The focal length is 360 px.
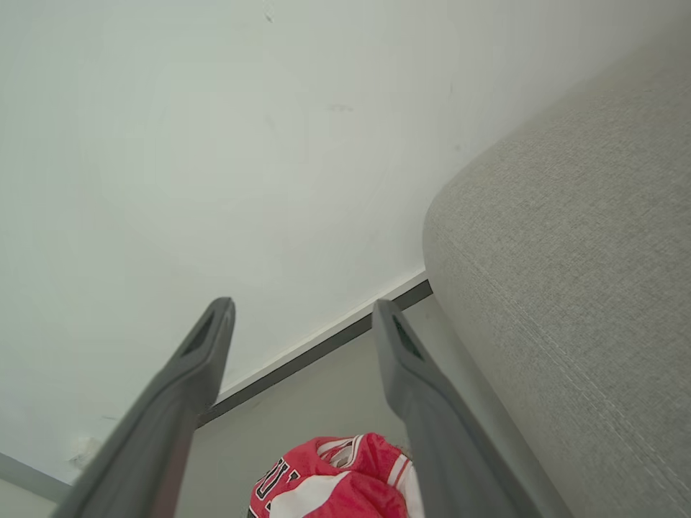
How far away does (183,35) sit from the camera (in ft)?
1.65

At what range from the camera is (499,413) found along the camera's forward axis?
52.3 centimetres

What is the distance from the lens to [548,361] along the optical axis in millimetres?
236

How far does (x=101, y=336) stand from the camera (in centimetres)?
71.5

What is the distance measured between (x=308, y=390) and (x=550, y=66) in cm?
76.8

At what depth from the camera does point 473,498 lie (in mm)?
55

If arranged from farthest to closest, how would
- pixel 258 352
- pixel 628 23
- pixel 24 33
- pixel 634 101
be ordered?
pixel 258 352, pixel 628 23, pixel 24 33, pixel 634 101

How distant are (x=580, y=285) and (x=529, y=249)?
53mm

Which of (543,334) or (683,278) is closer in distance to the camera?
(683,278)

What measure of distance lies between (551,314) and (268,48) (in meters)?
0.52

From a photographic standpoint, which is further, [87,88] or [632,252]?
[87,88]

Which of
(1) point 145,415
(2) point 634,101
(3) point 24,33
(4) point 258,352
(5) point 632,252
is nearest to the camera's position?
(1) point 145,415

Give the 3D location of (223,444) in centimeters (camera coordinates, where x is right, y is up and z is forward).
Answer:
(-30.3, -46.0, 80.7)

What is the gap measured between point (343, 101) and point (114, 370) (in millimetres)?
782

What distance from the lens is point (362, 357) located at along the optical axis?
77.9 centimetres

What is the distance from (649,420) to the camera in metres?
0.18

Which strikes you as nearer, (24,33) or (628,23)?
(24,33)

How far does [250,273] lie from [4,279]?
0.49 m

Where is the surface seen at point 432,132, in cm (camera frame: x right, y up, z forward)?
(14.5, 21.6, 63.5)

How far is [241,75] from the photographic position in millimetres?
541

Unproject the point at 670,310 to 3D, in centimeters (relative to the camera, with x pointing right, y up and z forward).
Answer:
(16.9, -2.7, 19.1)

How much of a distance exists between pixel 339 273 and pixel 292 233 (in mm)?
134

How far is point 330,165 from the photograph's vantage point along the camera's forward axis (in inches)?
24.82
